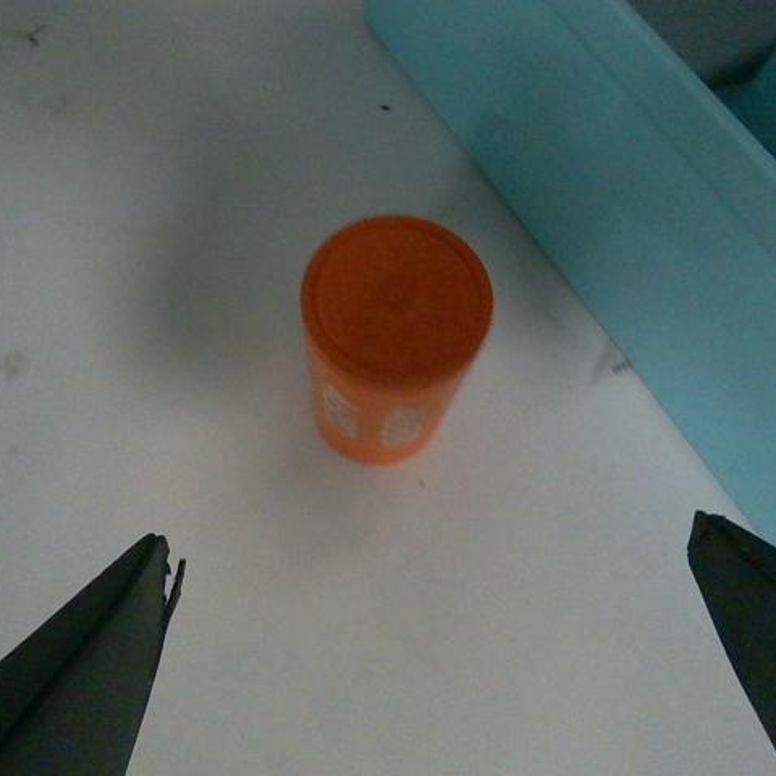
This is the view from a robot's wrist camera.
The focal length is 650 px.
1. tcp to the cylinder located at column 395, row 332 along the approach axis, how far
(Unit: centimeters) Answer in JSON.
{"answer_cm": 6.2}
